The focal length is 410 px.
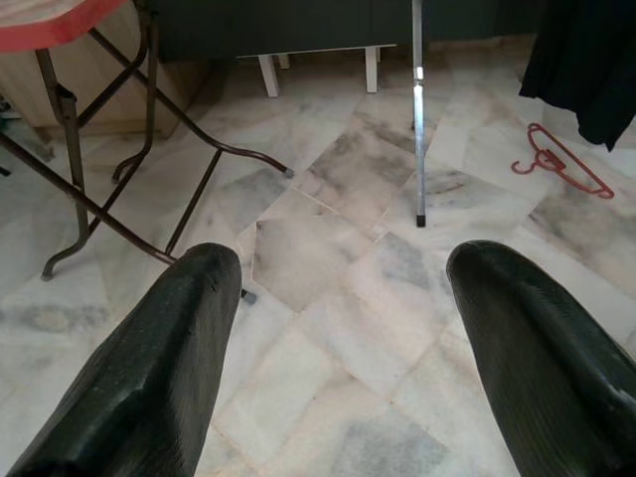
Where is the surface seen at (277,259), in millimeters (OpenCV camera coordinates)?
(-111, 61, 1022)

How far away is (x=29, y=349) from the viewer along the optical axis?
94.8cm

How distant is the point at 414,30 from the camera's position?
0.867m

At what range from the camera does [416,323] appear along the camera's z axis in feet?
2.822

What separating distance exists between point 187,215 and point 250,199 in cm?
23.0

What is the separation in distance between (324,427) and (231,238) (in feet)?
1.814

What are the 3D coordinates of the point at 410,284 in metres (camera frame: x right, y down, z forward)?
(0.206, 0.113, 0.925)

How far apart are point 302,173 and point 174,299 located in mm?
1183

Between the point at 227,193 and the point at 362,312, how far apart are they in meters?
0.584

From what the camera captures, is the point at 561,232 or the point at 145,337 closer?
the point at 145,337

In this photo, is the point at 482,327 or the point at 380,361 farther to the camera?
the point at 380,361

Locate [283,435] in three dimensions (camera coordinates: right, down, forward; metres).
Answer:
(-0.071, 0.377, 0.751)

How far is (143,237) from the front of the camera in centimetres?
112.8

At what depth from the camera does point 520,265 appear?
0.082 m

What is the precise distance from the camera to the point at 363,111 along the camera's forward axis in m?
1.415

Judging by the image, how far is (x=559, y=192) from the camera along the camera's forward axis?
3.430ft

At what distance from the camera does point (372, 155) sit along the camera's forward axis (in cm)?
124.9

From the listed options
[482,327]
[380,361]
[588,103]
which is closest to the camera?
[482,327]

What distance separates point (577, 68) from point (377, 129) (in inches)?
22.74

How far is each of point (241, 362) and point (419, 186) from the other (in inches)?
23.22

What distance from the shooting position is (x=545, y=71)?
3.357ft

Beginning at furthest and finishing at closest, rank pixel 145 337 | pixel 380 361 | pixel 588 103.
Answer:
1. pixel 588 103
2. pixel 380 361
3. pixel 145 337
